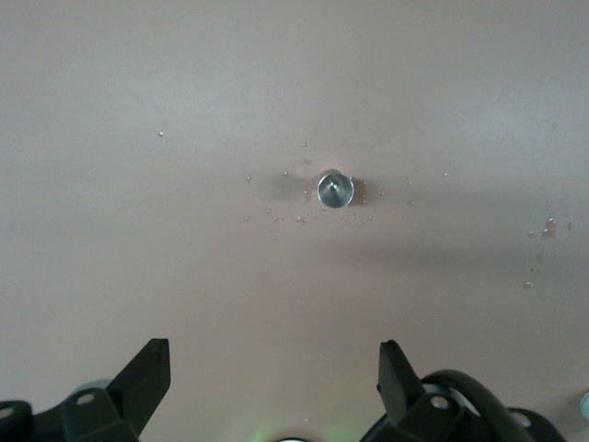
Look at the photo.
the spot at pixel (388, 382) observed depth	13.6 centimeters.
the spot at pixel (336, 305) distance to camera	63.8 centimeters.
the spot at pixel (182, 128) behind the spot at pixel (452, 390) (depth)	46.7 centimeters.
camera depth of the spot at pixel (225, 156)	58.9 centimeters.
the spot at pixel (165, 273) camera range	63.9 centimeters.
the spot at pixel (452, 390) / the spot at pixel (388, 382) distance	2.6 centimeters.
